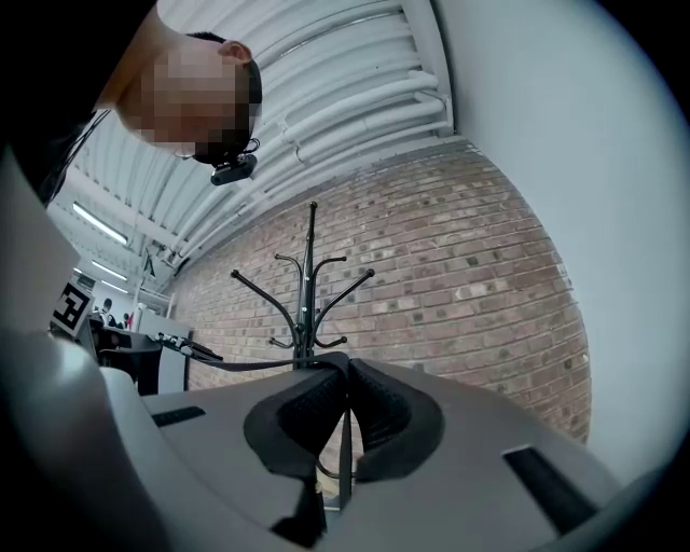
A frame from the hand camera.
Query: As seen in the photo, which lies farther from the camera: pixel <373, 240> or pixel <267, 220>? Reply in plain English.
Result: Ranking pixel <373, 240> and pixel <267, 220> by depth, the farther comes out as pixel <267, 220>.
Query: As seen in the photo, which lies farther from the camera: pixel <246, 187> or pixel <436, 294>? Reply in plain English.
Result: Ranking pixel <246, 187> and pixel <436, 294> by depth, the farther comes out as pixel <246, 187>.
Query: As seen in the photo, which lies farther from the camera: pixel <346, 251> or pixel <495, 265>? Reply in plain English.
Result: Ranking pixel <346, 251> and pixel <495, 265> by depth, the farther comes out as pixel <346, 251>.
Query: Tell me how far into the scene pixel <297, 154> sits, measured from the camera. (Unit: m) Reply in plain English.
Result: From where the picture was taken, pixel <297, 154> is about 0.946 m away.
